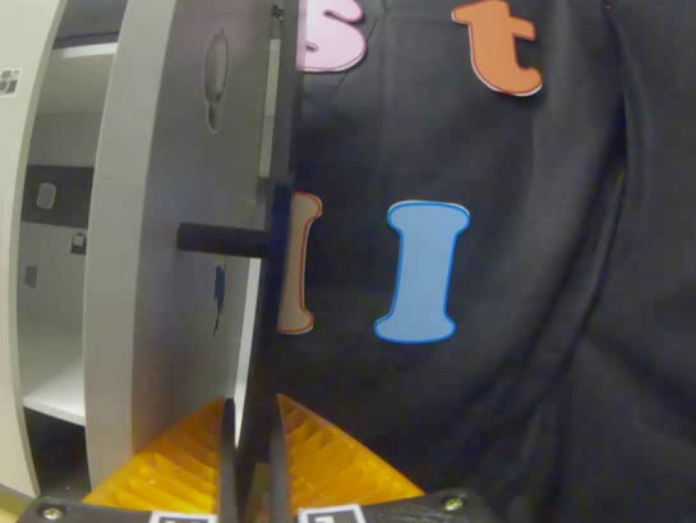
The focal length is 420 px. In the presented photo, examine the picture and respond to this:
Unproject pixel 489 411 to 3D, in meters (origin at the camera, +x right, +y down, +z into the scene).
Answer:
(0.319, 0.356, 0.782)

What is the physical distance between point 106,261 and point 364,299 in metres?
0.69

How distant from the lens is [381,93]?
28.33 inches

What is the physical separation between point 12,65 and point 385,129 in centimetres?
62.1

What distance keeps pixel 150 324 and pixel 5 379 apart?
38.1cm

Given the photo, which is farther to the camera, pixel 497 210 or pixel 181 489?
pixel 497 210

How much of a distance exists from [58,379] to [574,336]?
3.048 ft

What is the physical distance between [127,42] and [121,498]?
12.4 centimetres

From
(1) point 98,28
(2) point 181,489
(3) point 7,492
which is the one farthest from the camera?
(1) point 98,28

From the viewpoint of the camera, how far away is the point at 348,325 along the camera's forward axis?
0.77 metres

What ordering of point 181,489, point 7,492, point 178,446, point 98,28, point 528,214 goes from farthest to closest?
point 528,214 > point 98,28 > point 7,492 > point 178,446 > point 181,489

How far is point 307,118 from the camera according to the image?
723 mm

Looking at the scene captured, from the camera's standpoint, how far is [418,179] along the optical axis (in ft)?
2.39

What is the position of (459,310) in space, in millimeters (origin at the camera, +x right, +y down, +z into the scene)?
(213, 104, 747)

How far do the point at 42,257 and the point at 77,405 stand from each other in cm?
38.9

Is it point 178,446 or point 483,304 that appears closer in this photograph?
point 178,446

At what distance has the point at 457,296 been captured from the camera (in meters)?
0.74

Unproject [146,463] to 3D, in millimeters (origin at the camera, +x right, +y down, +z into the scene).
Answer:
(-48, 62, 84)

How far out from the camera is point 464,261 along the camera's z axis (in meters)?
0.74

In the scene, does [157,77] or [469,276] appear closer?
[157,77]

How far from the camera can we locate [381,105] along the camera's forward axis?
72.2 centimetres

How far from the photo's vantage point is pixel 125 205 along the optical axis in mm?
80

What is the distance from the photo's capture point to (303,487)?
0.270 ft
